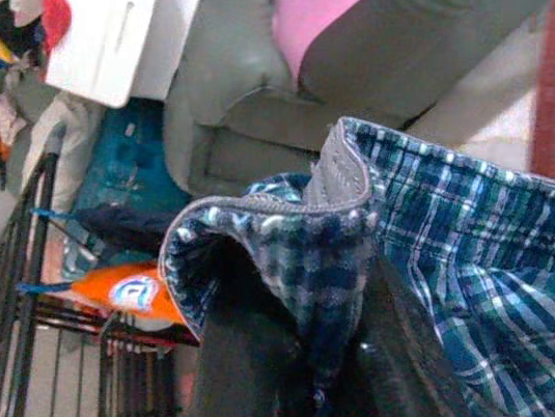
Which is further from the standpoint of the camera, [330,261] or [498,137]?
[498,137]

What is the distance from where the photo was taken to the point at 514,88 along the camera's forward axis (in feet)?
2.858

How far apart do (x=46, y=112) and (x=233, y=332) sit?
4.277 ft

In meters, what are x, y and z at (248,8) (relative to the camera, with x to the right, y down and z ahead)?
(-0.068, -0.462, 0.948)

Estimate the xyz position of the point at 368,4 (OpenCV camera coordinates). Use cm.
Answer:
(15.4, -34.6, 69.8)

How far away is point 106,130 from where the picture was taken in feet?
3.675

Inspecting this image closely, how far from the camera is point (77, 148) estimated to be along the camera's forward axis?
111.4cm

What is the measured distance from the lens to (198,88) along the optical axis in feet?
2.948

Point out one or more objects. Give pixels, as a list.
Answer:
- grey waistband (338, 178)

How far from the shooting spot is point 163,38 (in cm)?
101.4

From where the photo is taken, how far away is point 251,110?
0.888m

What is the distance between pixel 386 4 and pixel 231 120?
15.21 inches

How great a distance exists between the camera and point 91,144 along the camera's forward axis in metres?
1.146

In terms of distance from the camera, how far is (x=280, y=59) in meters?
0.843

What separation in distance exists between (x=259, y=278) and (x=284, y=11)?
0.920 m

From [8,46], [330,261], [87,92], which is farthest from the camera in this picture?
[8,46]

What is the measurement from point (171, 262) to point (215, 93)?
2.757ft

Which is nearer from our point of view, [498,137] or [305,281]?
[305,281]
